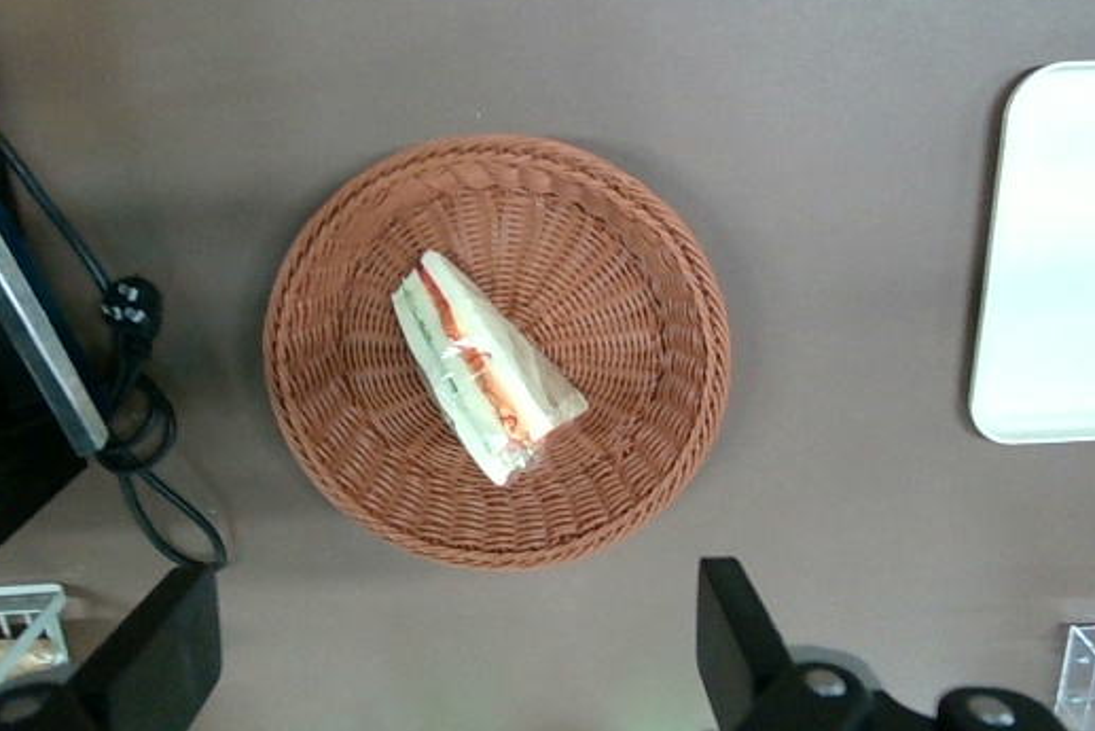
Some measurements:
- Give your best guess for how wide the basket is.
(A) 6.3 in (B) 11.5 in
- (B) 11.5 in
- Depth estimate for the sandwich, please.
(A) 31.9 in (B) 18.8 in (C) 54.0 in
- (B) 18.8 in
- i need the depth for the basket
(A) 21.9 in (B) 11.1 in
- (A) 21.9 in
